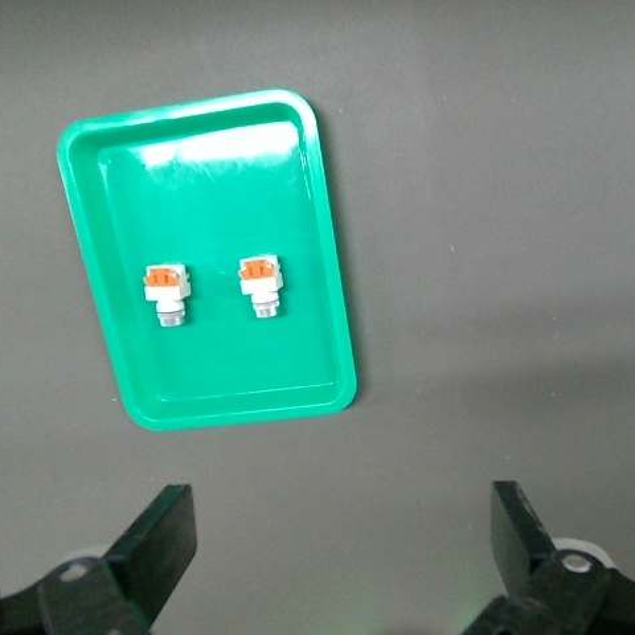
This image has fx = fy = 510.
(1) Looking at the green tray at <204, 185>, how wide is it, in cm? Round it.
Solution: about 26 cm
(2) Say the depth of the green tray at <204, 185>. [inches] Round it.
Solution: about 21 in
